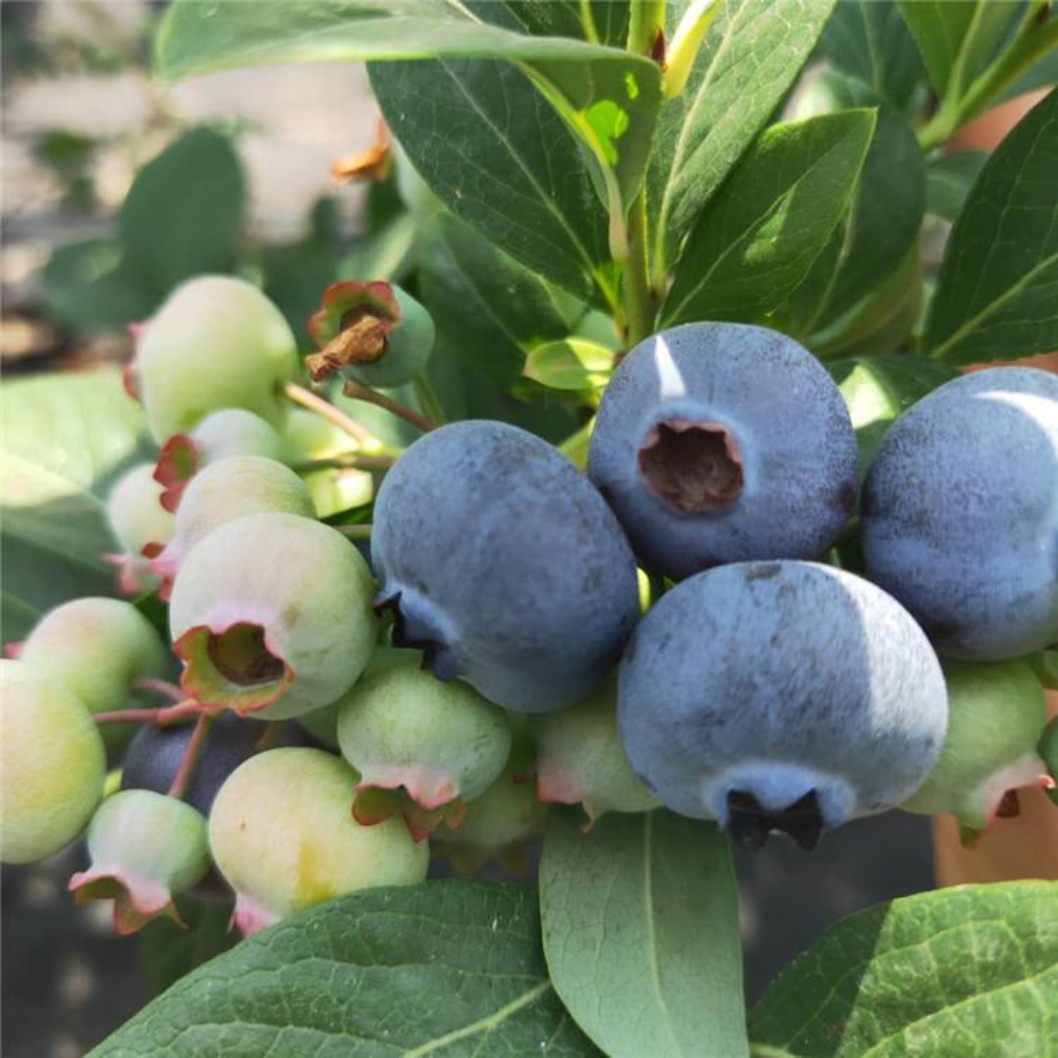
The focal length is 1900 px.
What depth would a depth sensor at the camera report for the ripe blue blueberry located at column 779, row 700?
3.7 inches
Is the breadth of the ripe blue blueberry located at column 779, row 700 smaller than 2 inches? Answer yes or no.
Yes
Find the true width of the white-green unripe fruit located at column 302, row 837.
0.5 inches
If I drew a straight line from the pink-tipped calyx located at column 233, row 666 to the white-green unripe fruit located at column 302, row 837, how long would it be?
0.4 inches
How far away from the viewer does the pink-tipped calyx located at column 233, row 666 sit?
4.1 inches
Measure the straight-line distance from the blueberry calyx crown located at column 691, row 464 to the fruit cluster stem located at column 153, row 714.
1.6 inches
